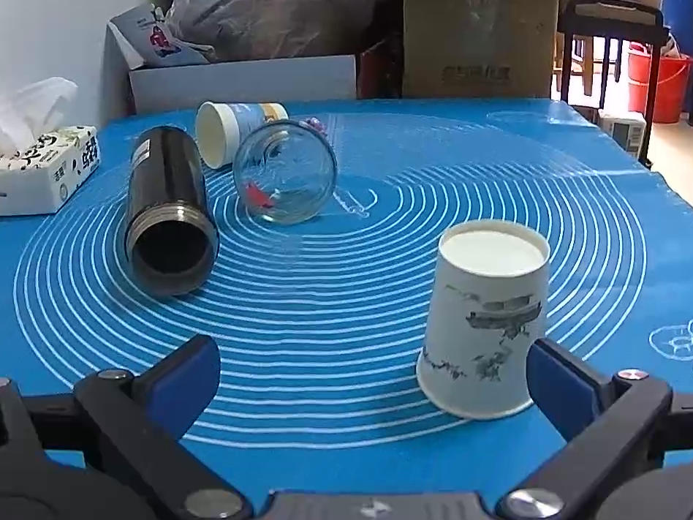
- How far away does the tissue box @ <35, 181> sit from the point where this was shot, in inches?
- 17.6 in
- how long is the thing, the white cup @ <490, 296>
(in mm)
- 98 mm
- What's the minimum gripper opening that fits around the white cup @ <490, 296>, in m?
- 0.053 m
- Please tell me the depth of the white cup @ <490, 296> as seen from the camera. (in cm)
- 22.6 cm
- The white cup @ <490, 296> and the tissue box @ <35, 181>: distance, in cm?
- 43.8 cm
